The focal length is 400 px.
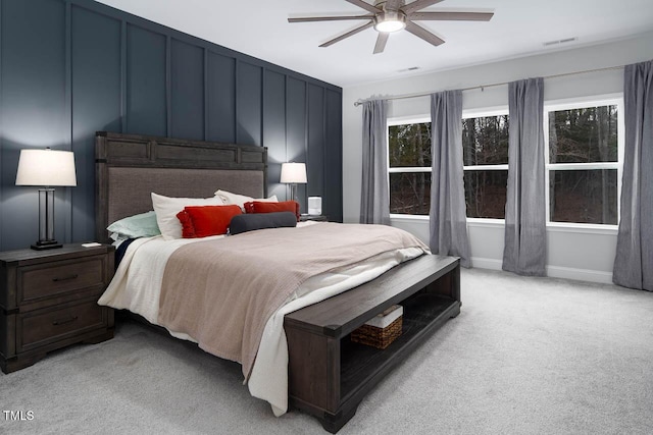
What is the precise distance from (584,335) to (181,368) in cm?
283

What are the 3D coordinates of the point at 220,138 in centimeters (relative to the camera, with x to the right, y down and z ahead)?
(-119, -90, 449)

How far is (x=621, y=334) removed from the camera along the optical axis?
294 centimetres

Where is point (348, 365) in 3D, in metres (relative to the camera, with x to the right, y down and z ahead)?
(0.12, 0.82, 2.20)

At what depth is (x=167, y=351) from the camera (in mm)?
2689

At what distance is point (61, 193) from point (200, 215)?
3.66 ft

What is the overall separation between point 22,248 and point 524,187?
500cm

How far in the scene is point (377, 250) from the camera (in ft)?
9.55

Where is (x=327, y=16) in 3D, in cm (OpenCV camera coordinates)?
(0, -151, 300)

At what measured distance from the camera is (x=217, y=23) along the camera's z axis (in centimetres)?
383

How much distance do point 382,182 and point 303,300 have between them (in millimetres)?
4059

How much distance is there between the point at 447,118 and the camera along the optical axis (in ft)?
17.3

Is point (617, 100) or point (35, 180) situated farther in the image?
point (617, 100)

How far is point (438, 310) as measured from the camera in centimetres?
309

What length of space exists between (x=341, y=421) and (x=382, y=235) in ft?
5.45

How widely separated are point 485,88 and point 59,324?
509 centimetres

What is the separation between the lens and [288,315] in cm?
195

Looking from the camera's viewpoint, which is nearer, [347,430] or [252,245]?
[347,430]

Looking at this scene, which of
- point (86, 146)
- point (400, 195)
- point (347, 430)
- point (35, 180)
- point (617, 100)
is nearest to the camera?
point (347, 430)

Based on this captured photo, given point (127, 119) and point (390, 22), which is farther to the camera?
point (127, 119)

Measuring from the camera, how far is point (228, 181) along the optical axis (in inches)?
173

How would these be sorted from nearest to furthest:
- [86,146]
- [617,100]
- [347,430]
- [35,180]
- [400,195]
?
[347,430]
[35,180]
[86,146]
[617,100]
[400,195]

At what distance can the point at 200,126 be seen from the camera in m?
4.27
